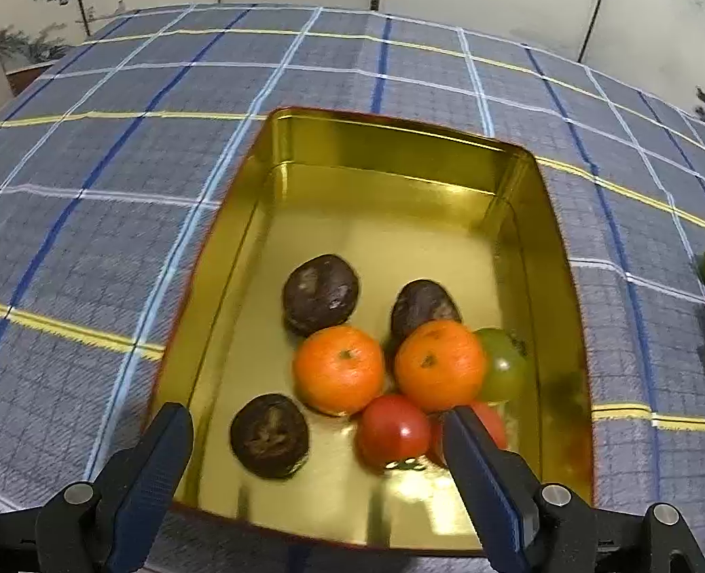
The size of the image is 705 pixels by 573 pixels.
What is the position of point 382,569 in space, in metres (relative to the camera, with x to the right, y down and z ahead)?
(0.016, 0.121, 0.149)

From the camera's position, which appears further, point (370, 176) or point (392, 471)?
point (370, 176)

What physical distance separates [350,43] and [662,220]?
1.281ft

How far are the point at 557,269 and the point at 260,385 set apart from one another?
164 millimetres

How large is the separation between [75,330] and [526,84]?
50.8cm

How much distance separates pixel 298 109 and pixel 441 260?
0.432ft

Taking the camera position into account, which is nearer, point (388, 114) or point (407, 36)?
point (388, 114)

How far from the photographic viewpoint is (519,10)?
2.371ft

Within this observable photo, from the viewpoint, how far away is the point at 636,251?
0.28 metres

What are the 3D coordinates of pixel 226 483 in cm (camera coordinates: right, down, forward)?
(-5.5, 8.8, 16.5)

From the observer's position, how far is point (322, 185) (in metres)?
0.28

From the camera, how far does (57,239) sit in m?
0.23

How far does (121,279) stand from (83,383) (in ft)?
0.22

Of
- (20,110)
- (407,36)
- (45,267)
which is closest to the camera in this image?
(45,267)

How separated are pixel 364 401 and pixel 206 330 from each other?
84 mm

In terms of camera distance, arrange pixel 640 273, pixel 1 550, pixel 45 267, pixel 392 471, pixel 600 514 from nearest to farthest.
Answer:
1. pixel 1 550
2. pixel 600 514
3. pixel 392 471
4. pixel 45 267
5. pixel 640 273

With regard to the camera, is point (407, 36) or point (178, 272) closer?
point (178, 272)

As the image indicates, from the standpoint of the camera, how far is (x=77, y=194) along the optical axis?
260 mm

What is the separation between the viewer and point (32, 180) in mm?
267

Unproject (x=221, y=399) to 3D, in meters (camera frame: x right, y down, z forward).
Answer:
(-0.062, 0.054, 0.186)

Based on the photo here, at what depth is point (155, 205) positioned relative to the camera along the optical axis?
0.26 meters

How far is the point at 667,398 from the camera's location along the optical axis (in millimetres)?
208

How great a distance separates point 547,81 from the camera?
1.457 feet
